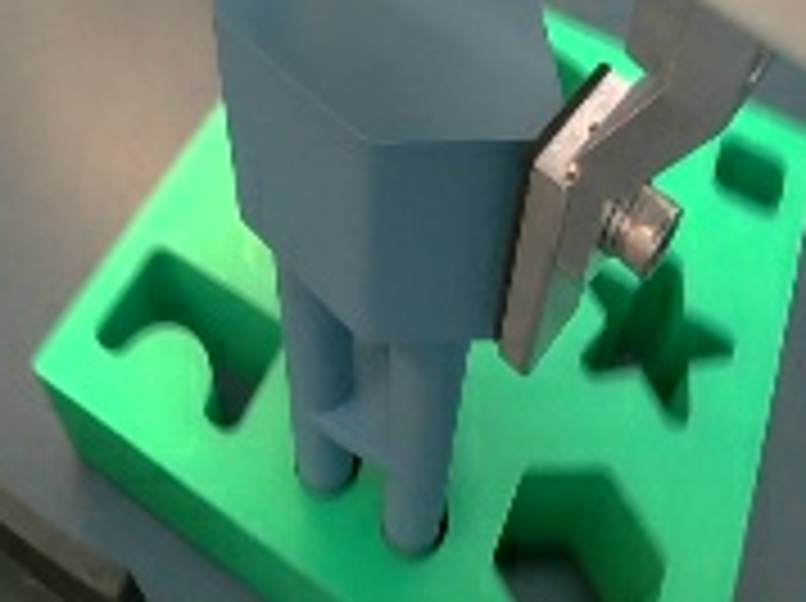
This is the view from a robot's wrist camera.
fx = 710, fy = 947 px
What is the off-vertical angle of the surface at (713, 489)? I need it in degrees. 90
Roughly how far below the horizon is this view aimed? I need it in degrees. 52
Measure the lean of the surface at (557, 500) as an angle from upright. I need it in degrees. 1
